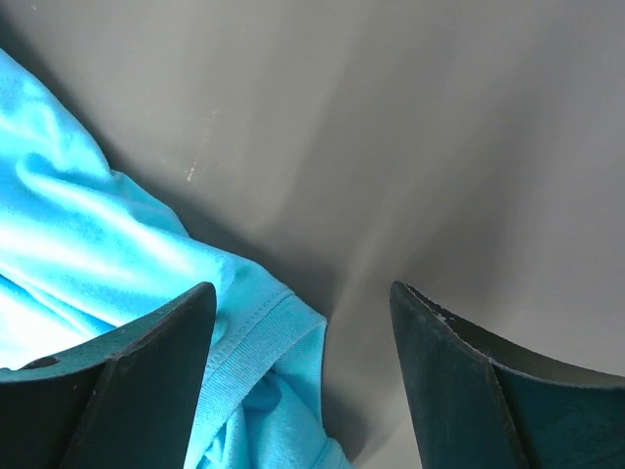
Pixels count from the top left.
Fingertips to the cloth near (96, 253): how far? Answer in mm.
88 mm
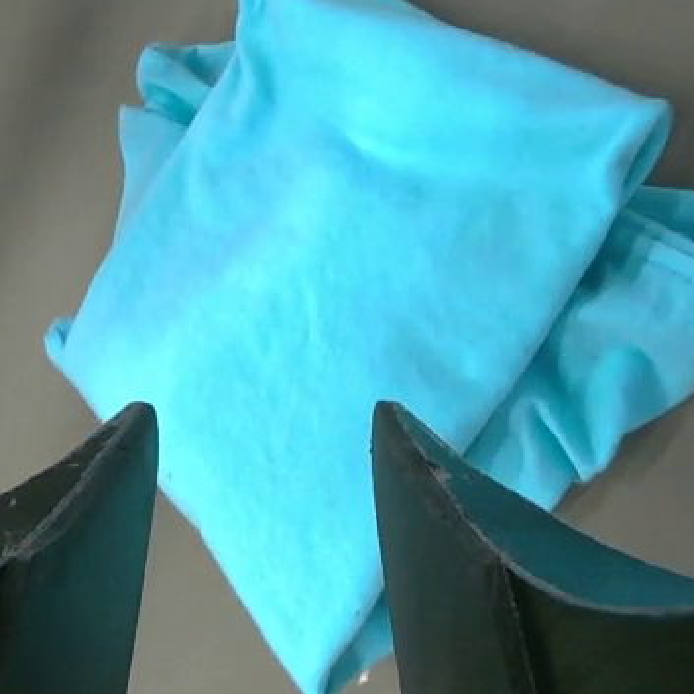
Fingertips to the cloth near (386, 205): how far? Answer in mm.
105 mm
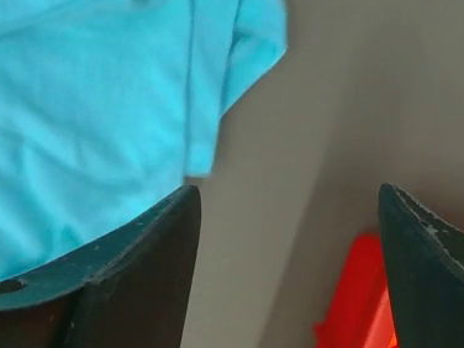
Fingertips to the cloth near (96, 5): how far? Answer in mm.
141 mm
